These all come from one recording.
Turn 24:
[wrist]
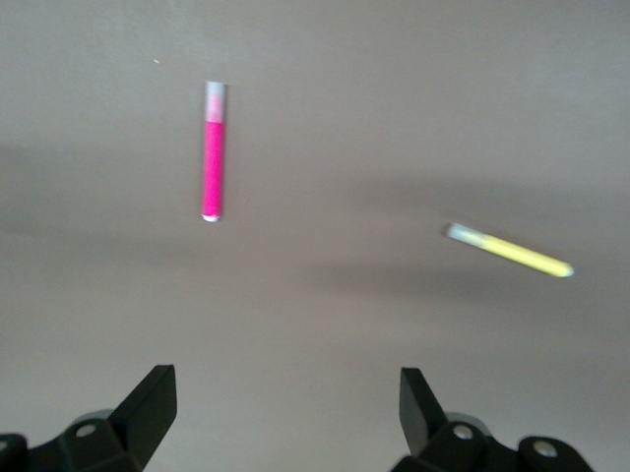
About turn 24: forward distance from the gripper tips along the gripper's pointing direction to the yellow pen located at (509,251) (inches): 8.8
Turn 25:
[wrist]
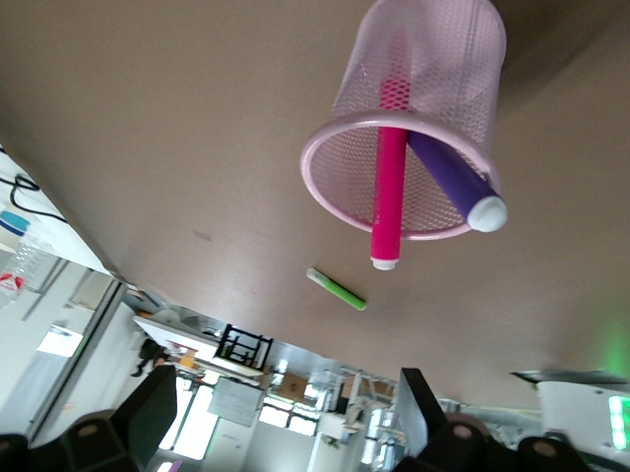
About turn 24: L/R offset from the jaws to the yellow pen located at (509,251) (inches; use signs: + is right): +8.2
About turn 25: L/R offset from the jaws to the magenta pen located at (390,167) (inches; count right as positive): +1.7
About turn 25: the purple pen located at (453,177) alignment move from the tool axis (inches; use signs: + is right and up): [+2.5, +3.3]
